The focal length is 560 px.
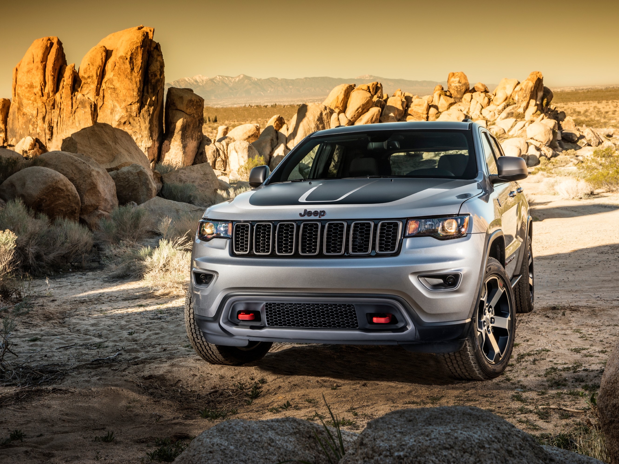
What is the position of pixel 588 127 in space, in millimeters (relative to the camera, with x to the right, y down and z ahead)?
(24190, -9034, 48920)

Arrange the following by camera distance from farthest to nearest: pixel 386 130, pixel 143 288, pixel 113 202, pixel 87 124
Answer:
pixel 87 124, pixel 113 202, pixel 143 288, pixel 386 130

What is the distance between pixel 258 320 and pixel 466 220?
153 cm

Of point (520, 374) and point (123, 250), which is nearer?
point (520, 374)

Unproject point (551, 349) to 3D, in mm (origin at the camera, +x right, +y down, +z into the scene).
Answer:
(2080, 1011, 4846)

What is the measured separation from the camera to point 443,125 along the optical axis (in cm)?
537

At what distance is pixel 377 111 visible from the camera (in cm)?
4639

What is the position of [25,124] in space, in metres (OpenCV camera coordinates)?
(-17.10, -6.46, 33.82)

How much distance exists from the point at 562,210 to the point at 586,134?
31.5 metres

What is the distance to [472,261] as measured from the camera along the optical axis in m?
3.61

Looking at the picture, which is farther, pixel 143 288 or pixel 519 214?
pixel 143 288

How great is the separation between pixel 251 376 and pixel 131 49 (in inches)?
1197

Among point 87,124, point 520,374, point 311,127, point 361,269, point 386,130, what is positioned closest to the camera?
point 361,269

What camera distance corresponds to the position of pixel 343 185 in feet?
14.5

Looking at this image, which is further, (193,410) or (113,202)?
(113,202)

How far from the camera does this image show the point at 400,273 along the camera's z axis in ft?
11.3

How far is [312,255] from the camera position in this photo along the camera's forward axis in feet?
12.0

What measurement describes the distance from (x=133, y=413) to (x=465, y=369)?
2.31m

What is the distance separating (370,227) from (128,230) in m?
11.0

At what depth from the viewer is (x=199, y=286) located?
4.05 m

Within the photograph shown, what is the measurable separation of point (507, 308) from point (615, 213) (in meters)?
14.4

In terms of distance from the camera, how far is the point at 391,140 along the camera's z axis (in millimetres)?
5295

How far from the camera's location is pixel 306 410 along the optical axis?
147 inches
